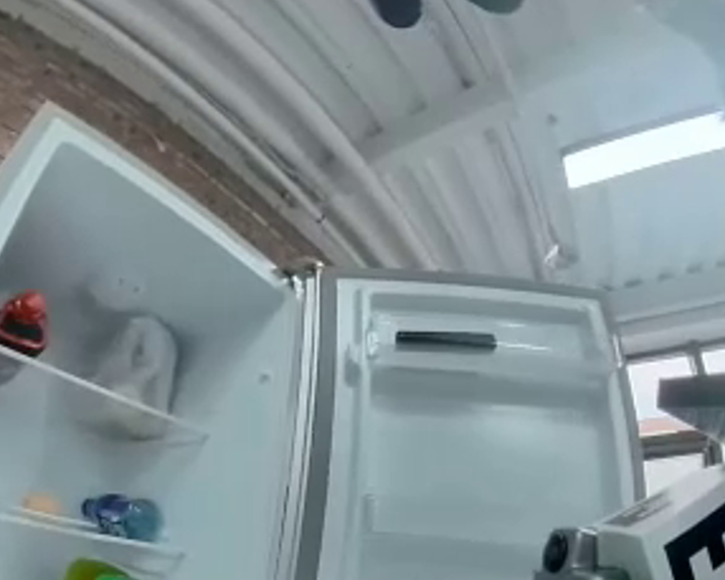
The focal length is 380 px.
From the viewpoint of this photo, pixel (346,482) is 43.4 cm away.
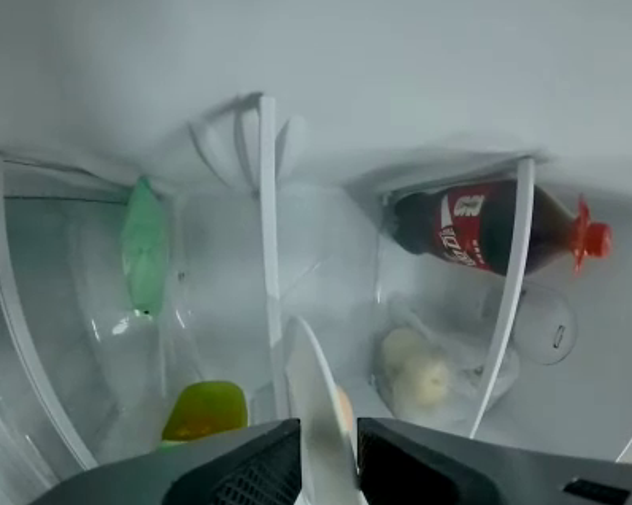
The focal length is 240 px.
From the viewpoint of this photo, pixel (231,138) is 17.3 cm away.
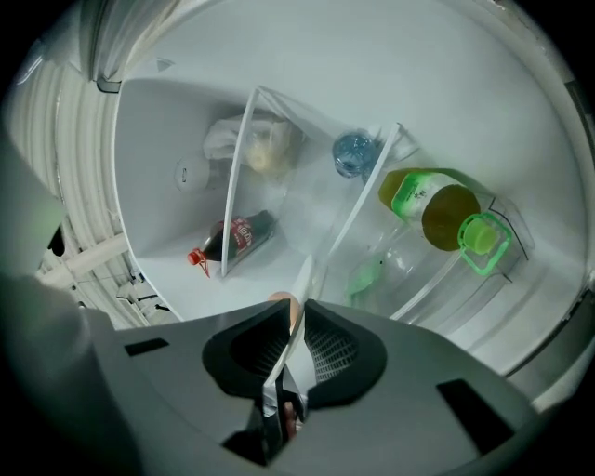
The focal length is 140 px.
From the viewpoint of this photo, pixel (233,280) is 34.0 cm away.
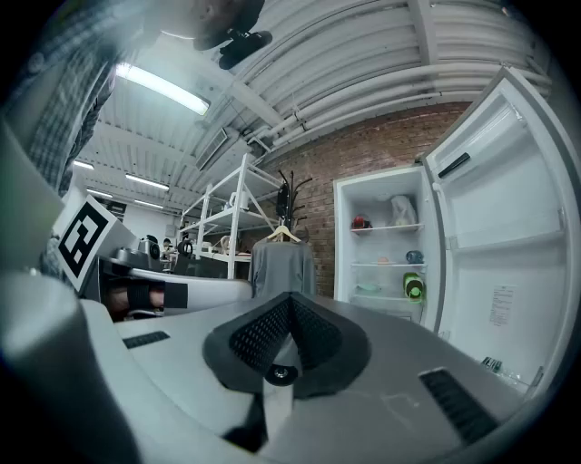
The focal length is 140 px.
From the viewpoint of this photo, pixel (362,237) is 96.0 cm away.
